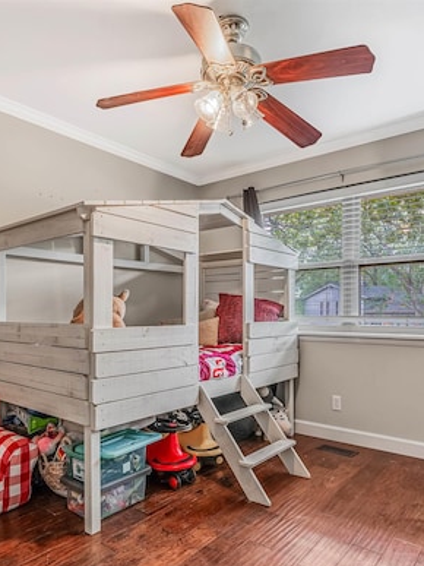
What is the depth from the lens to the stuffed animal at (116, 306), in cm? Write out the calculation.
Edge pixels: (73, 310), (126, 310)
True size across the view ≈ 31.3 cm
Apparent size = 126 − 73 = 53 px
Focal length ≈ 410 px
Depth = focal length × true size / apparent size = 410 × 31.3 / 53 = 242.1 cm
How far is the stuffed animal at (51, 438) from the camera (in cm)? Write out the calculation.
Edge pixels: (62, 426), (38, 453)
True size across the view ≈ 21.9 cm
Apparent size = √((62 − 38)² + (453 − 426)²) = 36 px
Depth = focal length × true size / apparent size = 410 × 21.9 / 36 = 249.4 cm
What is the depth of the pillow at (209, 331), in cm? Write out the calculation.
Edge pixels: (210, 317), (209, 346)
True size across the view ≈ 23.9 cm
Apparent size = √((210 − 209)² + (346 − 317)²) = 29 px
Depth = focal length × true size / apparent size = 410 × 23.9 / 29 = 337.9 cm
